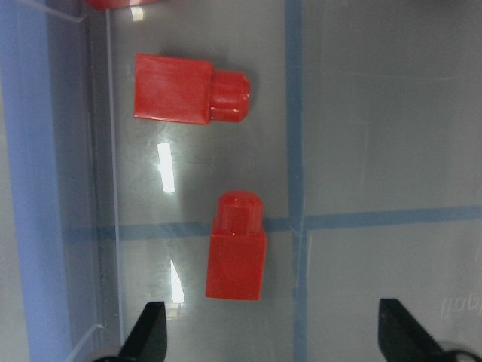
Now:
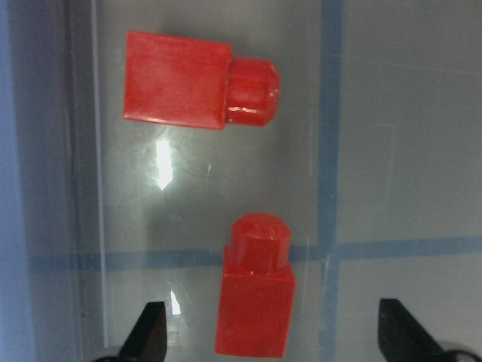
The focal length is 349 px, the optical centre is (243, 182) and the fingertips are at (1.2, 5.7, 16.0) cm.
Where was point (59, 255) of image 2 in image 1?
[84, 227]
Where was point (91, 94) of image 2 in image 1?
[107, 100]
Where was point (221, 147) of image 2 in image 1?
[208, 139]
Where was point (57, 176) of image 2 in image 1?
[81, 163]
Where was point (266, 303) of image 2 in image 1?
[244, 256]
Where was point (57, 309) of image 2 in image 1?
[82, 270]
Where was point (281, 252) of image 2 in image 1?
[255, 217]
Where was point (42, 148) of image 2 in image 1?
[71, 141]
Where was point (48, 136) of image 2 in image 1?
[75, 133]
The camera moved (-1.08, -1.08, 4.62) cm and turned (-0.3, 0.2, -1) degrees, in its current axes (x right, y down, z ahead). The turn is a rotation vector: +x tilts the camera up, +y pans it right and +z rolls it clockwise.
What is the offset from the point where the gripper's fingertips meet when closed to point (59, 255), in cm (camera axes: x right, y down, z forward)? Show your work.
Match in image 1: (84, 227)
Lens distortion: small
Without the rotation = (84, 227) rotated by (0.3, -0.2, 1) degrees = (82, 222)
Parallax in y = 222 - 255 = -33 px
Pixels from centre = 222 - 182 = 40 px
Depth = (focal length * move down - pixels from centre * move ahead) / parallax = (349 * (-1.08) - 40 * 4.62) / (-33) = (-376.92 - 184.8) / (-33) = -561.72 / (-33) = 17.0 cm
Right of the camera = (x - centre x) * depth / focal length = (59 - 243) * 17.0 / 349 = -9.0 cm
Down from the camera = (y - centre y) * depth / focal length = (255 - 182) * 17.0 / 349 = 3.6 cm
From the fingertips = (right, down, depth) - fingertips = (-9.0, 3.6, 17.0) - (1.2, 5.7, 16.0) = (-10.2, -2.1, 1.0) cm
Would closing now pinch that exact spot? no
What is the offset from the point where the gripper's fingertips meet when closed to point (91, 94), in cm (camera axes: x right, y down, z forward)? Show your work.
Match in image 1: (107, 100)
Lens distortion: small
Without the rotation = (107, 100) rotated by (0.3, -0.2, 1) degrees = (107, 96)
Parallax in x = 107 - 91 = 16 px
Pixels from centre = 107 - 243 = -136 px
Depth = (focal length * move right - pixels from centre * move ahead) / parallax = (349 * (-1.08) - (-136) * 4.62) / 16 = (-376.92 - (-628.32)) / 16 = 251.4 / 16 = 15.7 cm
Right of the camera = (x - centre x) * depth / focal length = (91 - 243) * 15.7 / 349 = -6.8 cm
Down from the camera = (y - centre y) * depth / focal length = (94 - 182) * 15.7 / 349 = -4.0 cm
From the fingertips = (right, down, depth) - fingertips = (-6.8, -4.0, 15.7) - (1.2, 5.7, 16.0) = (-8.0, -9.7, -0.3) cm
Would closing now pinch that exact spot? no
